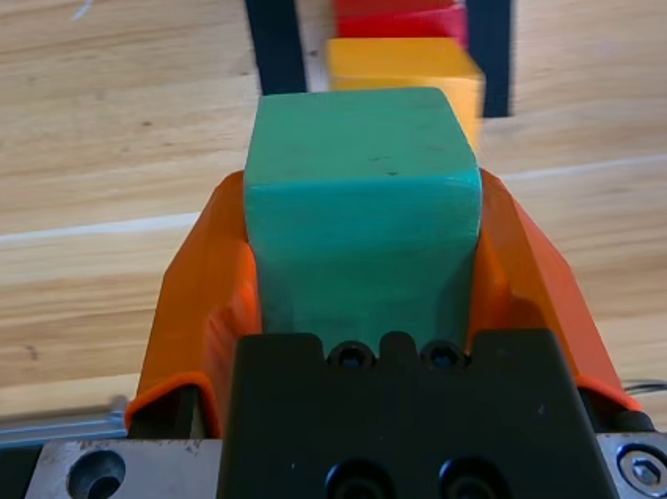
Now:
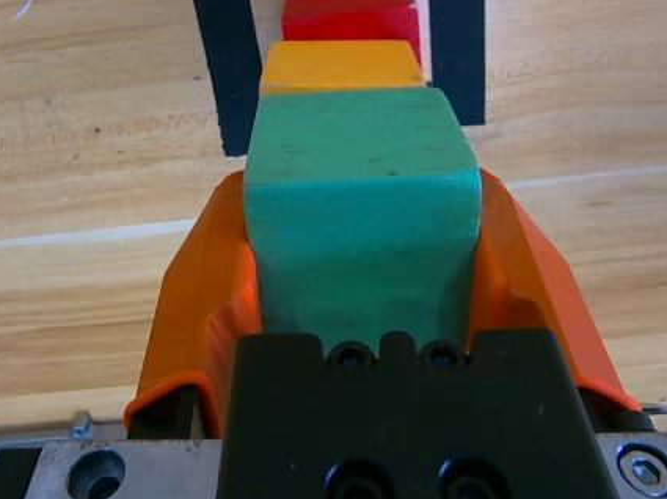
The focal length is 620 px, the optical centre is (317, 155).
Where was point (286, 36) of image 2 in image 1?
[334, 34]
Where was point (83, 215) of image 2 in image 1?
[130, 206]
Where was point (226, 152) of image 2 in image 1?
hidden
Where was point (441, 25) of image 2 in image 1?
[473, 24]
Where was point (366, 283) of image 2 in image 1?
moved
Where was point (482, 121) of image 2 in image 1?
[509, 113]
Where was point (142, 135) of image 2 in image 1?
[189, 129]
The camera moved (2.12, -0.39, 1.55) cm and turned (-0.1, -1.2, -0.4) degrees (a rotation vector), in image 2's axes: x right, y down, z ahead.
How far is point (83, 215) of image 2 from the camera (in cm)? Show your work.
In image 1: (130, 206)
Lens distortion: small
Without the rotation = (130, 206) rotated by (0.1, 1.2, 0.4) degrees = (144, 203)
Disparity in x = 144 - 83 = 61 px
Pixels from centre = 144 - 317 = -173 px
Depth = (focal length · move right - pixels from centre · move ahead) / disparity = (620 · 2.12 - (-173) · 1.55) / 61 = (1314.4 - (-268.15)) / 61 = 1582.55 / 61 = 25.9 cm
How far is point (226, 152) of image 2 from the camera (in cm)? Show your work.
In image 1: hidden, so can't triangulate
Depth ≈ 24.4 cm
